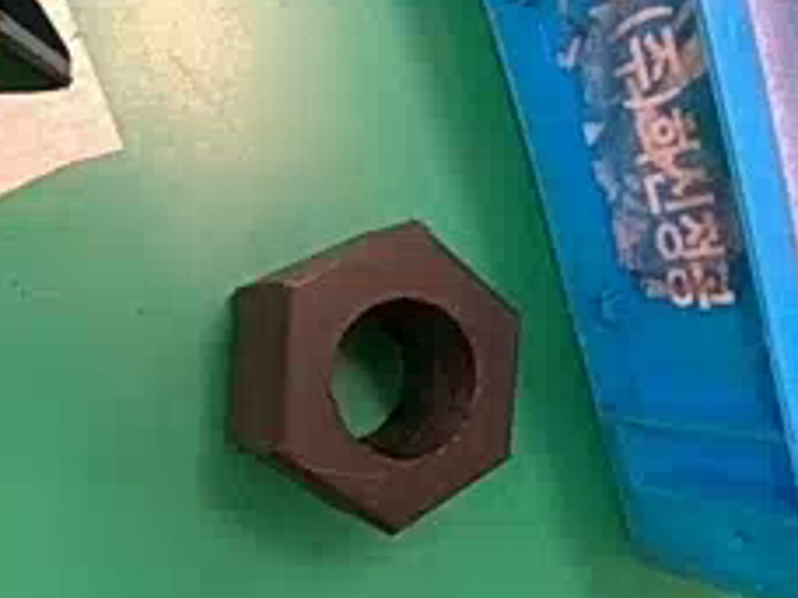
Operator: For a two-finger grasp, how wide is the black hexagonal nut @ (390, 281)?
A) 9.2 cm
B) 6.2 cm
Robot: A
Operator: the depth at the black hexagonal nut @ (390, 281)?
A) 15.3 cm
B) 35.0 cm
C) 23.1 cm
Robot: C
